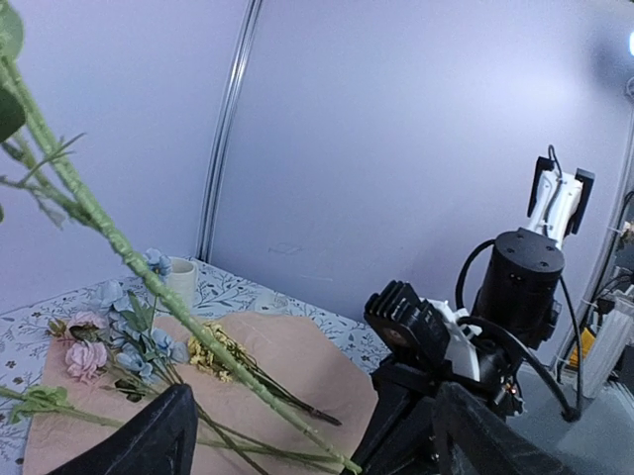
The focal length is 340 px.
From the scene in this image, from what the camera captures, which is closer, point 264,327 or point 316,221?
point 264,327

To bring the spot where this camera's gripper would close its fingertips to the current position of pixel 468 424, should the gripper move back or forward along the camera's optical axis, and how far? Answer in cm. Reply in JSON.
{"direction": "back", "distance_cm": 2.5}

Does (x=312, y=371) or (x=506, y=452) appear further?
(x=312, y=371)

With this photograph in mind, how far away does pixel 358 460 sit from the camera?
0.556 feet

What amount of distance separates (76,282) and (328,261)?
0.59 metres

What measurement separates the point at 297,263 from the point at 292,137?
0.33 metres

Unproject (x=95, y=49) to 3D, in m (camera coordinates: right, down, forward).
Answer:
(-0.400, -0.336, 0.466)

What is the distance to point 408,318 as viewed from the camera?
160 mm

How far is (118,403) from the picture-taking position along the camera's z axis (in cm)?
35.5

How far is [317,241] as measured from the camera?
84.7cm

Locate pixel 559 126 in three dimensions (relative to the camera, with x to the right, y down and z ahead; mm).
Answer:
(555, -243, 599)

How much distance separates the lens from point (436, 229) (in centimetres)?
74.1

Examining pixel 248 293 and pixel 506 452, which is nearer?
pixel 506 452

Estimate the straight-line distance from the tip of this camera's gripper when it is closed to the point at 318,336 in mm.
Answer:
589

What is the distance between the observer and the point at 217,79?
80.7 centimetres

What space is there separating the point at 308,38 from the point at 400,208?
0.49m

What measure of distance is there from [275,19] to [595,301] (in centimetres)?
110.6

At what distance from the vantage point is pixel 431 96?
696 mm

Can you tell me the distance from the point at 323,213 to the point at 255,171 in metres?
0.22

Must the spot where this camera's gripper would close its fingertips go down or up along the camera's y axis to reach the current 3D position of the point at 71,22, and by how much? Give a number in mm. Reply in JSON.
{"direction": "up", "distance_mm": 414}

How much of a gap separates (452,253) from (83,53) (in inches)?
34.15

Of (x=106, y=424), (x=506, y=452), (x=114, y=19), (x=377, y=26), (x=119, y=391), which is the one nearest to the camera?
(x=506, y=452)

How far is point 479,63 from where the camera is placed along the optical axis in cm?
64.2

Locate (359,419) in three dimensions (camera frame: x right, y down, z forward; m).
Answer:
(0.067, 0.278, 0.451)

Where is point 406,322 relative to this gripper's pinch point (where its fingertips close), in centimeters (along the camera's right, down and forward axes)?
(4.5, -0.8, 6.6)

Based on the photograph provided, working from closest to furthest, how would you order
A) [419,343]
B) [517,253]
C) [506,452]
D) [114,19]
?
1. [506,452]
2. [419,343]
3. [517,253]
4. [114,19]

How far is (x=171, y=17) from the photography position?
59.3 centimetres
